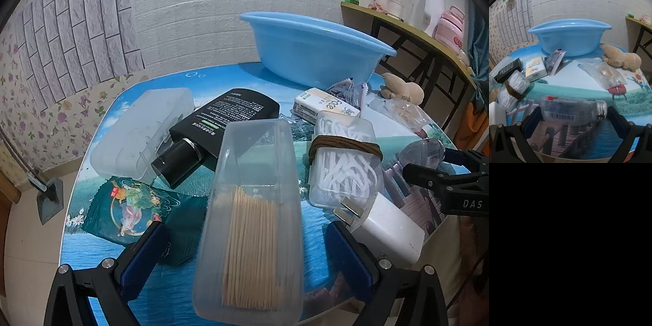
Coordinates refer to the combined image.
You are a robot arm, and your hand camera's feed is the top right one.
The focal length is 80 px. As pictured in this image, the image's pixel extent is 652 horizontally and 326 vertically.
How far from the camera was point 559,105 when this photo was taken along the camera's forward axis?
0.290 ft

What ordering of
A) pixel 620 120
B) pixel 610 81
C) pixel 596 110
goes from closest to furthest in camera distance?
pixel 620 120 < pixel 596 110 < pixel 610 81

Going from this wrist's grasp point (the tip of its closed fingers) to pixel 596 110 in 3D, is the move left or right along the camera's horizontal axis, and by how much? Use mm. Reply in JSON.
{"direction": "right", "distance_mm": 24}

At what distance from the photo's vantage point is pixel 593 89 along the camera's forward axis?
0.443 feet

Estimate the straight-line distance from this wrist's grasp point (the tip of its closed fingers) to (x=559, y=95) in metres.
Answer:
0.032

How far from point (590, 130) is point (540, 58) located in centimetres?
18.2

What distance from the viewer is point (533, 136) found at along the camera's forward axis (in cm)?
8.6

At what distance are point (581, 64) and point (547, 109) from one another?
0.133 metres

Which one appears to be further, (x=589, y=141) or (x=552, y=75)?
(x=552, y=75)

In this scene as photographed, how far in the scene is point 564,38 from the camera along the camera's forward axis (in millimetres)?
140

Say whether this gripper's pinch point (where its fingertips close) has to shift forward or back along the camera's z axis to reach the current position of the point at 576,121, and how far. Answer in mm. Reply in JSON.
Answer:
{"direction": "back", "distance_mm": 40}

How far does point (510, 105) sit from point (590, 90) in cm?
15.4

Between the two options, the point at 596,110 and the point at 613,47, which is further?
the point at 613,47

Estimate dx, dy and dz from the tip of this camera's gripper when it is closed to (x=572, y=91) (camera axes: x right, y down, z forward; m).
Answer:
(-0.004, -0.023, 0.007)

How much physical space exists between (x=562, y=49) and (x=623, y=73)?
0.162 m

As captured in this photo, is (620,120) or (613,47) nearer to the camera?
(620,120)

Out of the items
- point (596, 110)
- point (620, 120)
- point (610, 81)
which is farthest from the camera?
point (610, 81)

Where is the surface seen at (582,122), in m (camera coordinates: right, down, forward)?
(0.014, 0.052, 0.089)

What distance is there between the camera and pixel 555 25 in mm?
263

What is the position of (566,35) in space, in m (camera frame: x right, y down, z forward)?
(-0.008, -0.091, 0.133)

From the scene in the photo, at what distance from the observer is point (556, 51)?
16.5 cm

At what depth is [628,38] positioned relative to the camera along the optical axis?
1.805ft

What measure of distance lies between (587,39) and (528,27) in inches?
31.77

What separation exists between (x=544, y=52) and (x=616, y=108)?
254 millimetres

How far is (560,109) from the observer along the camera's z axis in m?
0.088

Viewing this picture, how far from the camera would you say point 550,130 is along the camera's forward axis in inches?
3.64

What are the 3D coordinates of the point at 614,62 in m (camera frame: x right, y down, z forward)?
(0.102, -0.045, 0.154)
